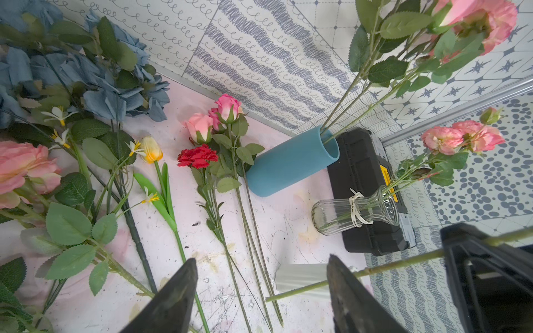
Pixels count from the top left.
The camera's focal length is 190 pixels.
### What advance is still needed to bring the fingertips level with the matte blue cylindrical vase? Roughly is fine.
10 inches

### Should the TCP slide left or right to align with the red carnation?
left

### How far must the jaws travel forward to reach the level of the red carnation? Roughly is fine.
9 inches

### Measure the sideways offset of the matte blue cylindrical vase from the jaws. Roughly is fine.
right by 3 inches

